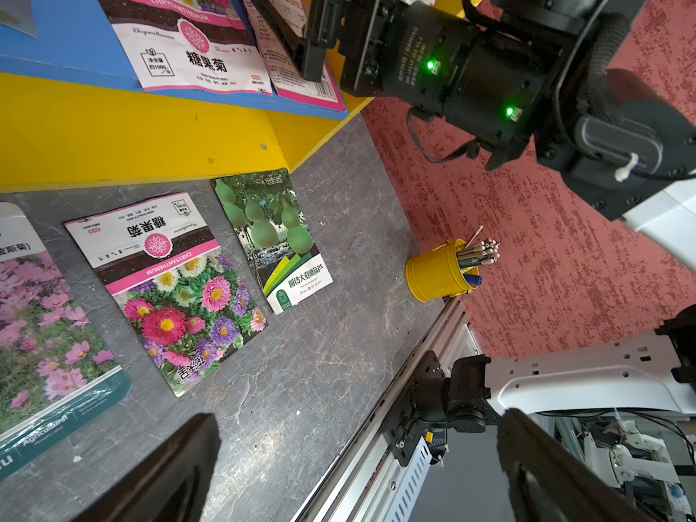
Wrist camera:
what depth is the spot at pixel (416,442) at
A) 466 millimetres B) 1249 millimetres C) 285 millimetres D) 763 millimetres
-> A
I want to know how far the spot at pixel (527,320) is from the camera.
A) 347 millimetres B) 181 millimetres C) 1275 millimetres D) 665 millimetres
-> D
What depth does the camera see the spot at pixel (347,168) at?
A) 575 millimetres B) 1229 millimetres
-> A
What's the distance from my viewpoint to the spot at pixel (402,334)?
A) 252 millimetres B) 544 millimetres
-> B
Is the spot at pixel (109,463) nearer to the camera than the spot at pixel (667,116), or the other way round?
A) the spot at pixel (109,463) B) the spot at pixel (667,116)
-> B
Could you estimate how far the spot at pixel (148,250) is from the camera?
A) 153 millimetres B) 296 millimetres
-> B
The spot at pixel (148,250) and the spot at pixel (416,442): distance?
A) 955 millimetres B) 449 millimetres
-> B
